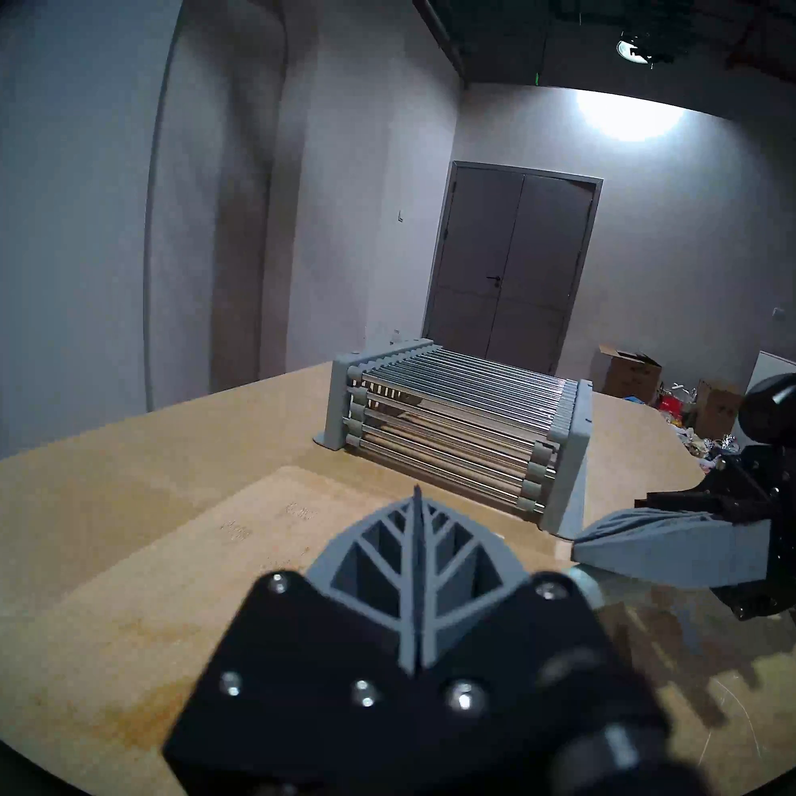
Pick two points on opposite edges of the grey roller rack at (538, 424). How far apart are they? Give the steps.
Real size ≈ 22.7 cm
Opposite edges: (329, 394), (584, 461)
Size in the image = √((584 − 329)² + (461 − 394)²) = 264 px
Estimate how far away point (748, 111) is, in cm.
332.5
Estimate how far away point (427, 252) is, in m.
4.166
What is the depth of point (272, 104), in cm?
171.3
